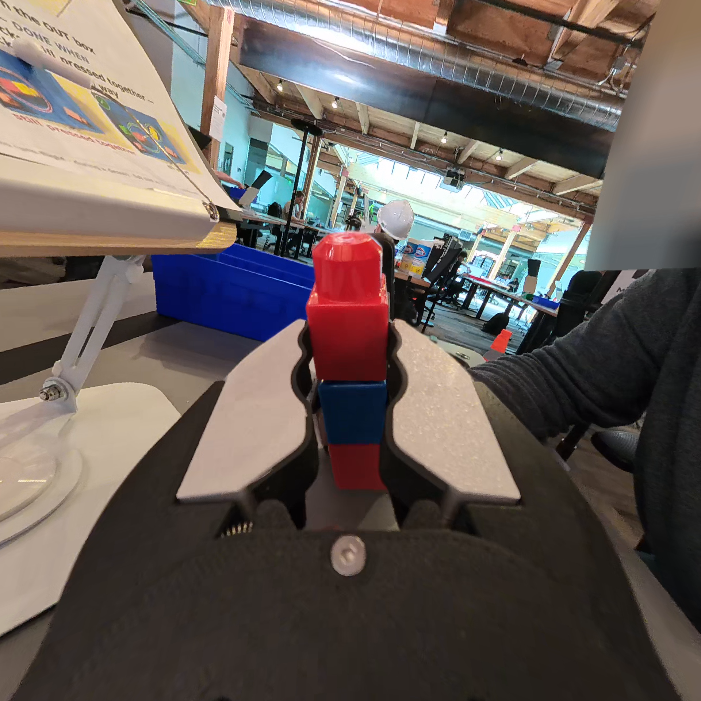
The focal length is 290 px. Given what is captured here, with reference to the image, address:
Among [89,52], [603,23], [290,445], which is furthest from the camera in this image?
[603,23]

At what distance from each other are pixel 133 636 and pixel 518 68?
14.178 ft

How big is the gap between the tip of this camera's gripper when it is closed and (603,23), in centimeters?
458.5

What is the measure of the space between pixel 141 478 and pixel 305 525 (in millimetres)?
169

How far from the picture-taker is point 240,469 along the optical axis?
67 mm

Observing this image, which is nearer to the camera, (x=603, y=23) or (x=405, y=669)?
(x=405, y=669)

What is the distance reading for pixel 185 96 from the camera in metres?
4.91

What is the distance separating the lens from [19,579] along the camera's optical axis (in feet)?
0.45

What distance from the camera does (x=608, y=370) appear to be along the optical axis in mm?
357

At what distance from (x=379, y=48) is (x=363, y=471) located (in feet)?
13.87

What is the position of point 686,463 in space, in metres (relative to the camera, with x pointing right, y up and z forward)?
(0.300, -0.101, 0.262)

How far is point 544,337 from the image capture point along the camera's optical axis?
12.082 feet

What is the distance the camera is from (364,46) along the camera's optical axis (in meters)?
3.01

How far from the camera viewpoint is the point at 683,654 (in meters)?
0.20

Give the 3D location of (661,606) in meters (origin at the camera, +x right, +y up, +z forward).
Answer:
(0.243, -0.200, 0.230)

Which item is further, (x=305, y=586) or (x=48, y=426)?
(x=48, y=426)

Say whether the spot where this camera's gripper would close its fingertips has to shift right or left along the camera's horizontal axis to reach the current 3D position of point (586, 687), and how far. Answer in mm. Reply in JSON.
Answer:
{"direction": "right", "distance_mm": 30}

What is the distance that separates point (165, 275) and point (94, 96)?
270mm

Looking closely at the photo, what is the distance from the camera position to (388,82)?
3526 millimetres

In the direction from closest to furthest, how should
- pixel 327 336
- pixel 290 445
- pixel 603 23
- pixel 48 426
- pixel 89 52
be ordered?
1. pixel 290 445
2. pixel 327 336
3. pixel 89 52
4. pixel 48 426
5. pixel 603 23

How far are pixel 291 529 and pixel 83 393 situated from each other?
29.1cm

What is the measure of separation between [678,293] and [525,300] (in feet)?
13.38

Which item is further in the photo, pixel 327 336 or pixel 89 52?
pixel 89 52

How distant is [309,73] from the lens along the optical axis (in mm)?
3636

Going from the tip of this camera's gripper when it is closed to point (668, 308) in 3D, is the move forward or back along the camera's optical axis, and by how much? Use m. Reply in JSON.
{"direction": "forward", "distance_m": 0.172}

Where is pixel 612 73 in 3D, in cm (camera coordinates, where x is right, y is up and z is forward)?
(252.7, 267.2, 284.1)

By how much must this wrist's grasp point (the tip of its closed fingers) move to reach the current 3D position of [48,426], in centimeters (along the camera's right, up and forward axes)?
(-21.2, -6.4, 6.4)
